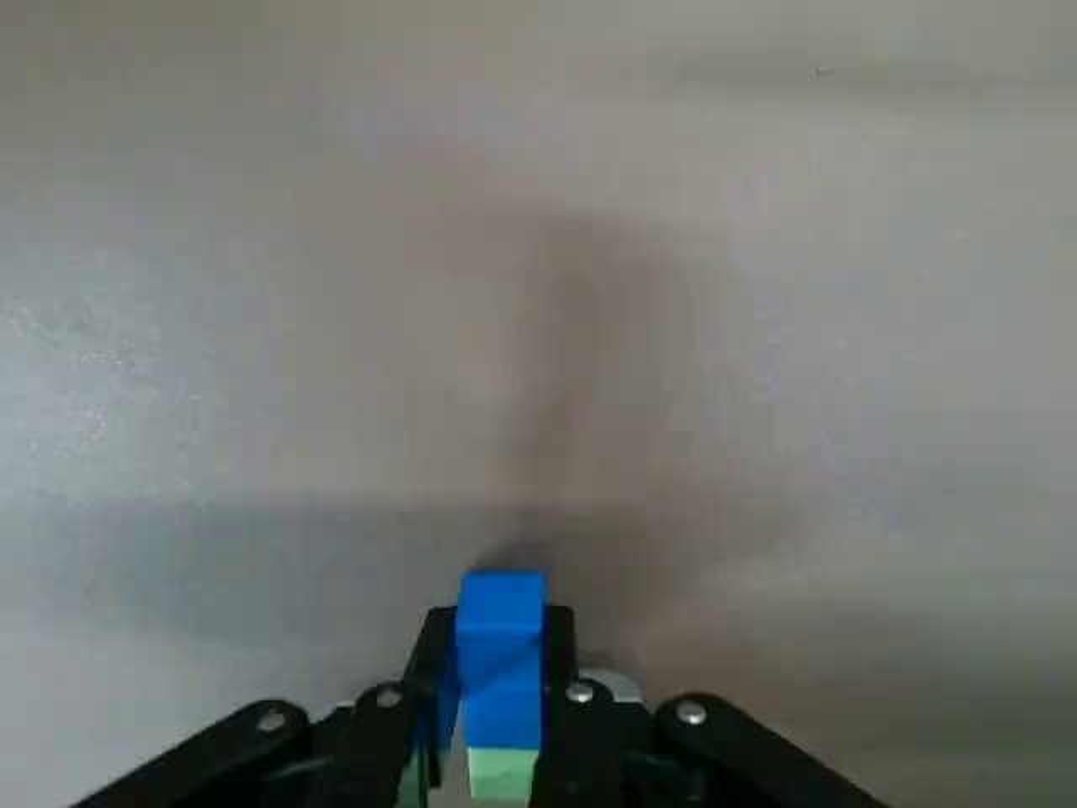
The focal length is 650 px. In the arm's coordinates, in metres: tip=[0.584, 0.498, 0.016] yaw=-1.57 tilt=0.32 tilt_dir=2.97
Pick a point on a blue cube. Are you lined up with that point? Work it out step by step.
Blue cube: pixel (500, 628)
Where the gripper would land: (505, 635)
Error right in the picture ≈ 0.001 m
Error up in the picture ≈ 0.015 m
Picture right, in the arm's axes = (cos(yaw), sin(yaw)) = (cos(-1.57), sin(-1.57)) = (0.001, -1.000)
Picture up, in the arm's axes = (-sin(yaw), cos(yaw)) = (1.000, 0.001)
Move = error right × picture right + error up × picture up = 0.001 × (0.001, -1.000) + 0.015 × (1.000, 0.001) = (0.015, -0.001) m
Target = tip + move = (0.584, 0.498) + (0.015, -0.001) = (0.599, 0.497) m
Distance to move = √(0.015² + (-0.001)²) = 0.015 m
Lined up (within 0.02 m)? 0.015 < 0.02, so yes
